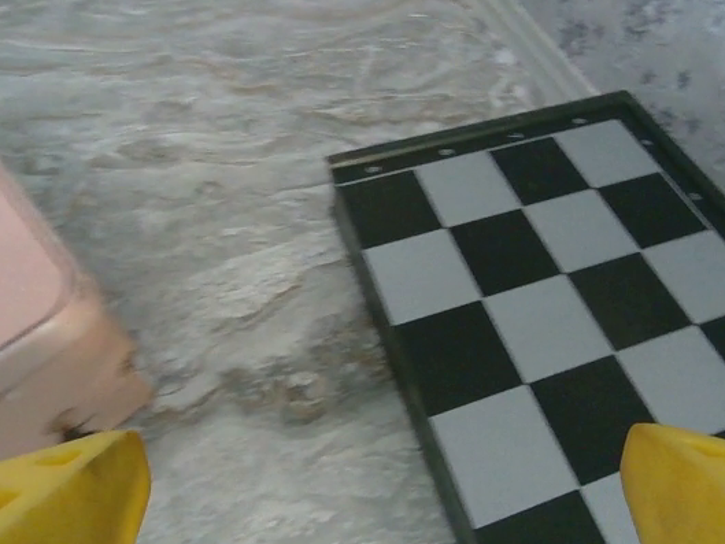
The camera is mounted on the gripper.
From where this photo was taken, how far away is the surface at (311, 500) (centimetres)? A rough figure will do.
22 cm
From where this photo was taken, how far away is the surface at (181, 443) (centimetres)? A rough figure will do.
23 cm
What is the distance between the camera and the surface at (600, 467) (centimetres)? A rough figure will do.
19 cm
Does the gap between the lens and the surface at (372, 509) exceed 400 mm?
no
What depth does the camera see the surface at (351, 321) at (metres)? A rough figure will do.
0.27 m
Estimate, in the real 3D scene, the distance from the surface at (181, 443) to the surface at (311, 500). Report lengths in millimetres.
62 mm
